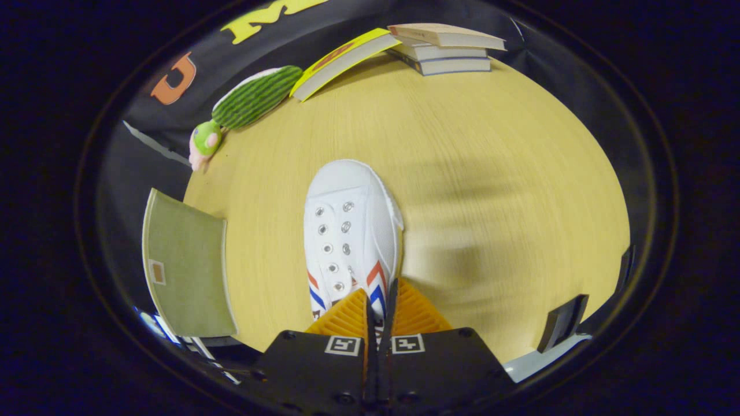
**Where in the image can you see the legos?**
I don't see any legos in this image.

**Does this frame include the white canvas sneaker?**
yes

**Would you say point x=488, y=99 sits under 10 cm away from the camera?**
no

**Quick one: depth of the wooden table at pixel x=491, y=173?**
Roughly 16.4 cm from the viewpoint.

